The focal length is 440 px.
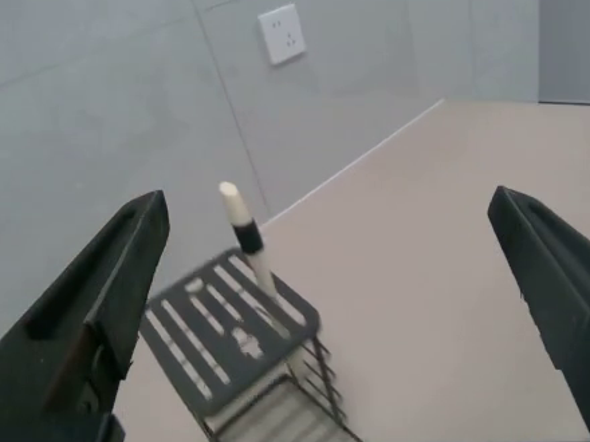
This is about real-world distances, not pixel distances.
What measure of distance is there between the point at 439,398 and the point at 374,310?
160mm

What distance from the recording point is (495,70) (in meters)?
1.370

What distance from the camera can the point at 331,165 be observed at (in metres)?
0.977

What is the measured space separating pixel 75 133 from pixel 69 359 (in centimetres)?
62.3

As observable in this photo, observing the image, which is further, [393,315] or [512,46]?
[512,46]

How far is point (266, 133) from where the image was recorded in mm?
834

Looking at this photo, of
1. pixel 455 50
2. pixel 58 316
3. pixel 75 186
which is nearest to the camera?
pixel 58 316

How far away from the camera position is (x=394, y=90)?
1.057 meters

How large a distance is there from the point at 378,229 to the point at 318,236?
110 millimetres

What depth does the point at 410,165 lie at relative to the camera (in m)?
0.959

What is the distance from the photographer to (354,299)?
63.6 centimetres

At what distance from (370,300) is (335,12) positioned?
0.588 meters

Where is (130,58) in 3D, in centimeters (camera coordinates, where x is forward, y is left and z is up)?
(64.1, 24.1, 23.9)

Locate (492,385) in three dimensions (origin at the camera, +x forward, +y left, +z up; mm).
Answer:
(470, -215, -179)

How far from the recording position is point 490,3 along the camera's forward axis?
4.089 feet

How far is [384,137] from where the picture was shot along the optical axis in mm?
1078

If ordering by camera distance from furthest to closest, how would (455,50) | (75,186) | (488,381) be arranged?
(455,50) > (75,186) > (488,381)

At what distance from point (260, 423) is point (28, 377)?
1.547 ft

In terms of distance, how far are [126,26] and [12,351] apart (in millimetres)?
657

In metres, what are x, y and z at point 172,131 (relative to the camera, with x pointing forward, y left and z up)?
(0.712, 0.200, 0.145)

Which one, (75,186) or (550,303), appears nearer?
(550,303)

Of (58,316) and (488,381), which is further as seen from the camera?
(488,381)

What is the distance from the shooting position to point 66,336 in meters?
0.081
